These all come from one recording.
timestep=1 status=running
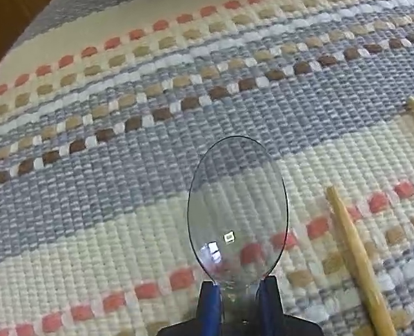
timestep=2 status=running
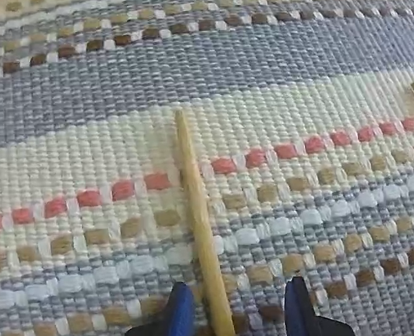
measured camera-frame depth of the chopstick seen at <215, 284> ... 12.8 cm
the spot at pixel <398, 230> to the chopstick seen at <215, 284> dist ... 7.7 cm
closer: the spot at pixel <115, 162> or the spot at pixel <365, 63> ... The spot at pixel <115, 162>
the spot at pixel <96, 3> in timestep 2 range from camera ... 17.5 cm
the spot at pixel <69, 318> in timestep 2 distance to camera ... 12.1 cm
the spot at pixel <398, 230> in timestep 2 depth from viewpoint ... 14.5 cm
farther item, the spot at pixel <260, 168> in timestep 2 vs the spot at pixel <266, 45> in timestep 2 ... The spot at pixel <266, 45> in timestep 2
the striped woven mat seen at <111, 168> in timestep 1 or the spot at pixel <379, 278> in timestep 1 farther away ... The striped woven mat seen at <111, 168> in timestep 1
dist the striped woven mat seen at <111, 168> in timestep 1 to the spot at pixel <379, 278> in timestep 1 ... 10.9 cm
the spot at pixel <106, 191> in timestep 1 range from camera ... 15.2 cm
